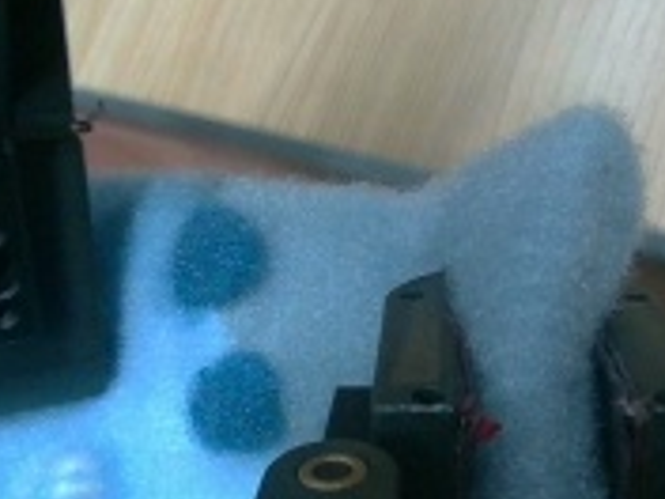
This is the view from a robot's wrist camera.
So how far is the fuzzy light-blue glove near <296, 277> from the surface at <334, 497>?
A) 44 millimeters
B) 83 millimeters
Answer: A)
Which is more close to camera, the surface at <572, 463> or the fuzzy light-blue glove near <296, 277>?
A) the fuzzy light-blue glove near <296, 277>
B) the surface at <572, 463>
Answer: B)
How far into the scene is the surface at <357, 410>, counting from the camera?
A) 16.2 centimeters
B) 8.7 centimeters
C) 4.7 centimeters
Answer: B)
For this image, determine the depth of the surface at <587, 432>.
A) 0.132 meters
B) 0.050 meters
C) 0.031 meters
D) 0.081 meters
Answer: D)
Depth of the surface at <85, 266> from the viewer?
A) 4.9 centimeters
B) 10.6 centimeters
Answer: B)
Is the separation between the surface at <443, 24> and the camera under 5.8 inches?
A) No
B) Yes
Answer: A)
